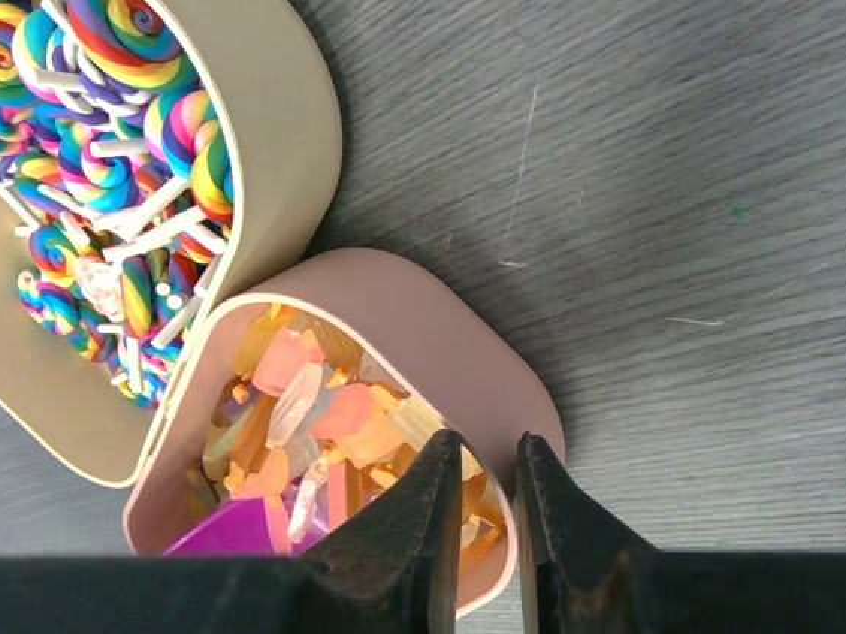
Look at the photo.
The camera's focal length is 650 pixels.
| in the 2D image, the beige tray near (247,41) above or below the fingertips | above |
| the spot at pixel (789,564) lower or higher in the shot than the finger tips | lower |
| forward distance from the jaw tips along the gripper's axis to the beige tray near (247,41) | 56 mm |
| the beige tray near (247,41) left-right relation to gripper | left |
